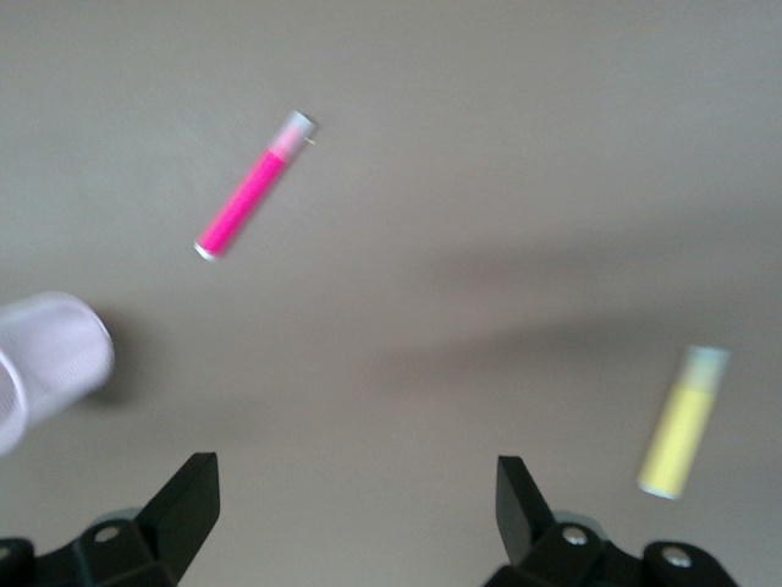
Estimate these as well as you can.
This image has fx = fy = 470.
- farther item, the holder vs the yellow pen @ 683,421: the yellow pen
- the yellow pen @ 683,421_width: 1.5 inches
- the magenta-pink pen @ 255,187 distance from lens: 14.3 inches
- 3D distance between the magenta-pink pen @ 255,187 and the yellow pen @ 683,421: 15.5 inches
